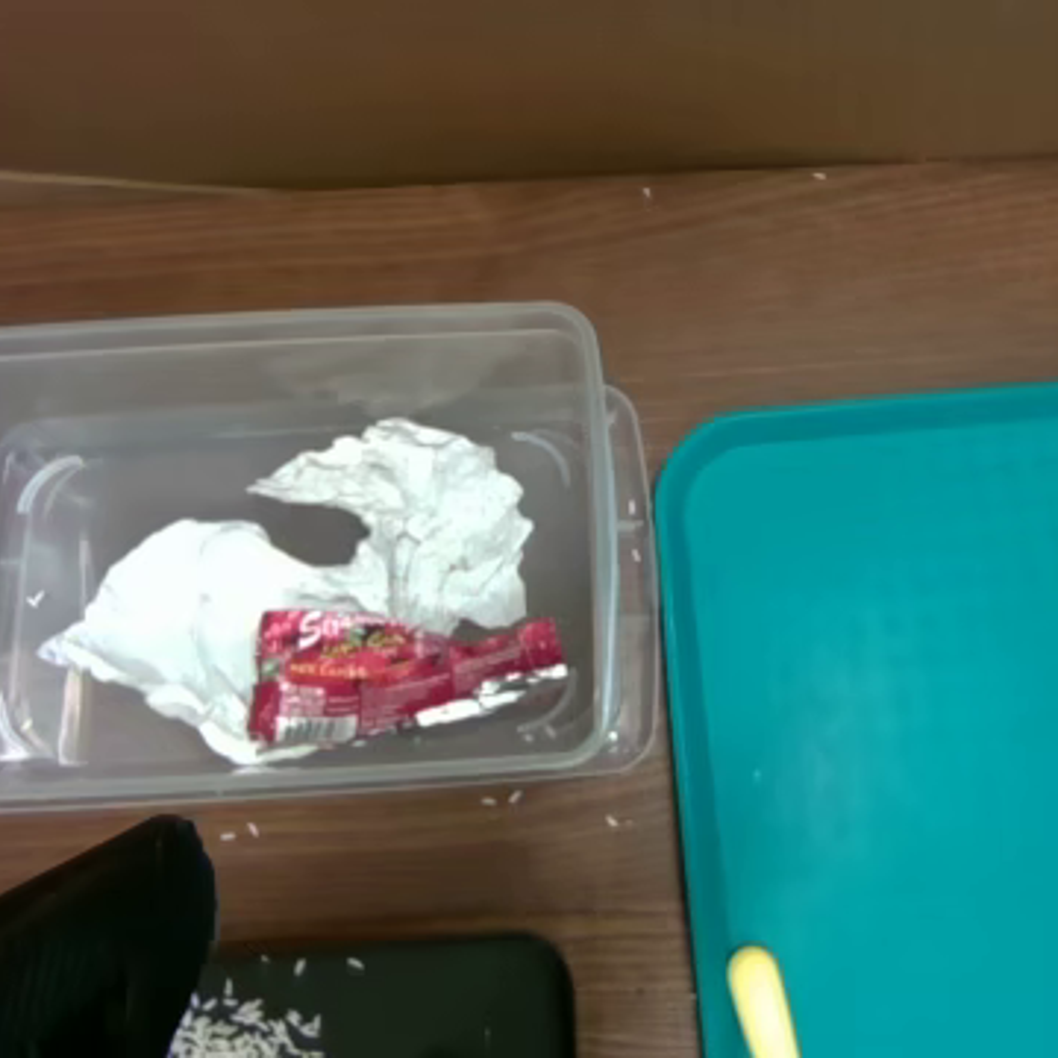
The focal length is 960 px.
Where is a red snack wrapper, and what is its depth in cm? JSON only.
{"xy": [362, 677], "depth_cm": 41.5}
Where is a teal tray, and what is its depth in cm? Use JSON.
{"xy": [1003, 677], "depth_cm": 45.0}
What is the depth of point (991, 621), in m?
0.457
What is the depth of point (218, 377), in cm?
41.9
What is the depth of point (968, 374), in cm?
49.3
